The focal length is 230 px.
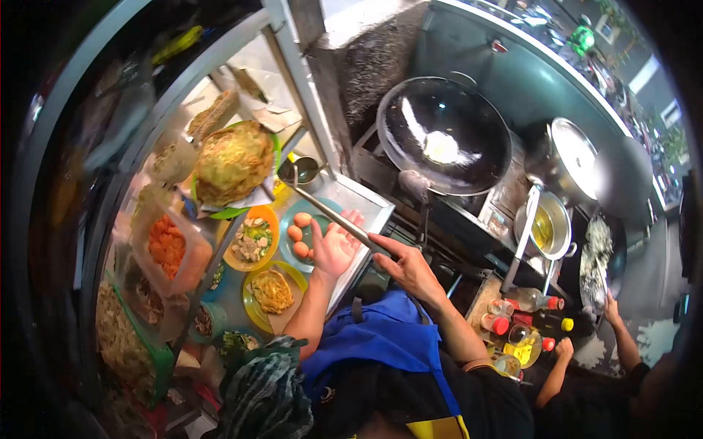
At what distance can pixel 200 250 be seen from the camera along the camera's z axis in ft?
1.13

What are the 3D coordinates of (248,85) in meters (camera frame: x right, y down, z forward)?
(-0.228, -0.304, 0.374)

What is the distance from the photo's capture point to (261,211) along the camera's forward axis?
2.202 ft

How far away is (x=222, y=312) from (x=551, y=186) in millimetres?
1233

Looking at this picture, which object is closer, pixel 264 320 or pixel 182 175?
pixel 182 175

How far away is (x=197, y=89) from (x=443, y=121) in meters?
0.82

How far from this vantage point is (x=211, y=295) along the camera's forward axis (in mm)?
626

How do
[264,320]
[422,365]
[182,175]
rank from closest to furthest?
[422,365]
[182,175]
[264,320]

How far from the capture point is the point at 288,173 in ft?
1.80

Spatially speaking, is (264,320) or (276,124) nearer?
(276,124)

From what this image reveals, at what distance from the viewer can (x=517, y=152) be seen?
724 millimetres

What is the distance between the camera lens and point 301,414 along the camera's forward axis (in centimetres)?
16.5

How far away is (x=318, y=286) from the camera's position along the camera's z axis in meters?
0.45

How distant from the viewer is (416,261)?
1.196 feet

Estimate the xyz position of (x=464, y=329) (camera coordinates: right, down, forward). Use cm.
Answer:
(19.5, 18.4, 33.5)

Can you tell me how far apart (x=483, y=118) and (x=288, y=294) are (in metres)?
0.89

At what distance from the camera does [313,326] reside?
1.381 feet

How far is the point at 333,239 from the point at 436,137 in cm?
55.9

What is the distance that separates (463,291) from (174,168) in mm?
1099

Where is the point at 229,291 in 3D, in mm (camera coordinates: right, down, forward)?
(-408, 212, 629)

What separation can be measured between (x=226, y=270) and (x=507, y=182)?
1.02 meters

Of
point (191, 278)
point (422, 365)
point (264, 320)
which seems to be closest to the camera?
point (422, 365)
